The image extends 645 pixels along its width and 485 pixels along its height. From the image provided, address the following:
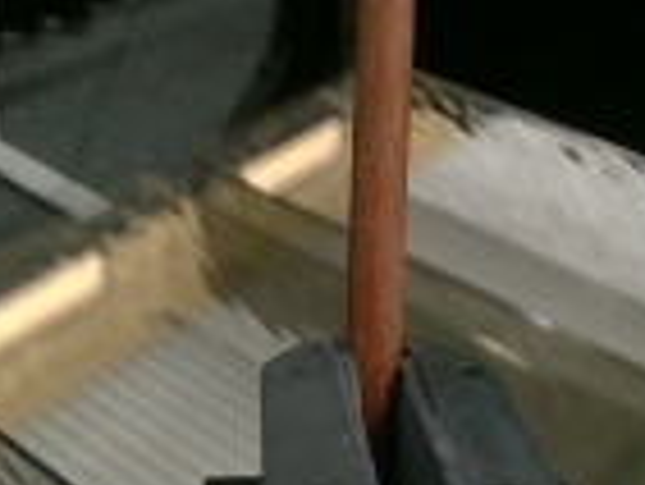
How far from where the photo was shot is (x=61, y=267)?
1.406 ft

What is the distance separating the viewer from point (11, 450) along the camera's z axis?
30.9cm

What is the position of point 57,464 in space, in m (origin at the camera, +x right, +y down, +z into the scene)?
(-0.111, 0.092, 0.403)

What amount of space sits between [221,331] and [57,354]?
0.267 feet

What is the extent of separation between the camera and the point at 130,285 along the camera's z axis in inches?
18.24

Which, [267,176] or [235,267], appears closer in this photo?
[235,267]

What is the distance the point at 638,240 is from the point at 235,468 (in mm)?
243

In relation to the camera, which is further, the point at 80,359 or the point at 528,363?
the point at 80,359

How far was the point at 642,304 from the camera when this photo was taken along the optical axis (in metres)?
0.522

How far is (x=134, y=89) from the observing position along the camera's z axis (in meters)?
2.215

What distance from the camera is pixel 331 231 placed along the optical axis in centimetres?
42.9

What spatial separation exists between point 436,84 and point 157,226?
0.618 ft

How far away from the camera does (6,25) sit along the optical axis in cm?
232.7

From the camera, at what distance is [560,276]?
1.773 ft

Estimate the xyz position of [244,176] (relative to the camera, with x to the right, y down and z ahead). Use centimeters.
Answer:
(-3.9, -3.2, 50.2)

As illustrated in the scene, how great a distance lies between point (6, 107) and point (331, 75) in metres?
0.834

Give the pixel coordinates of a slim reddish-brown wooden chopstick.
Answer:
(381, 112)

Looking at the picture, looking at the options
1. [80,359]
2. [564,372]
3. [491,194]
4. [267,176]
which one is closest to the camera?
[564,372]
